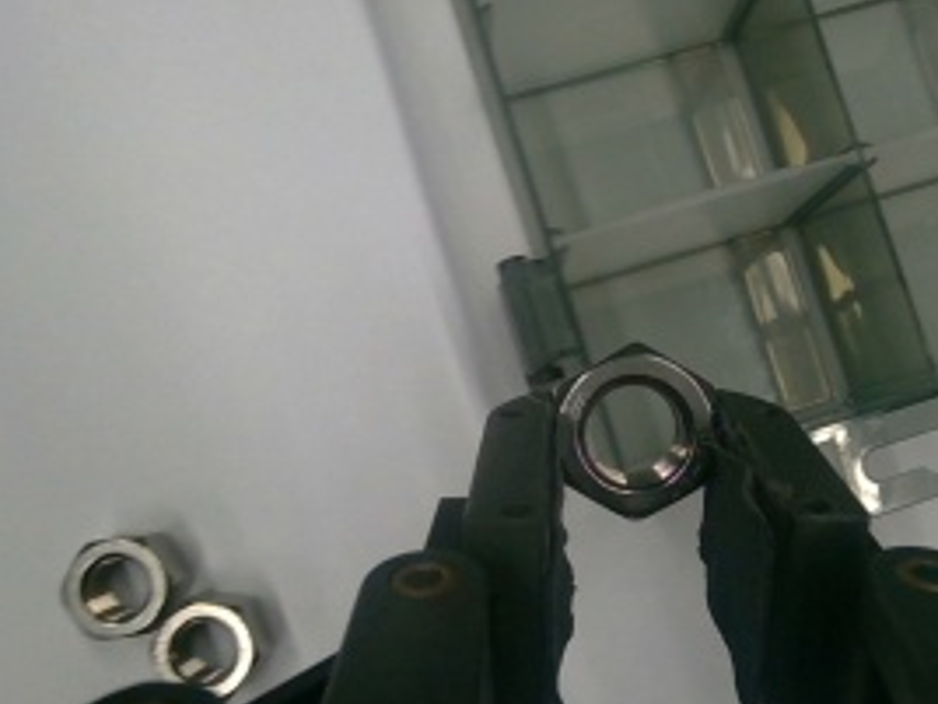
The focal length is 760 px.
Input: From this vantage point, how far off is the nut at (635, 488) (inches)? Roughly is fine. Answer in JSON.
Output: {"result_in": 4}
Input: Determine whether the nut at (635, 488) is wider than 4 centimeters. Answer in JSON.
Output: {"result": false}
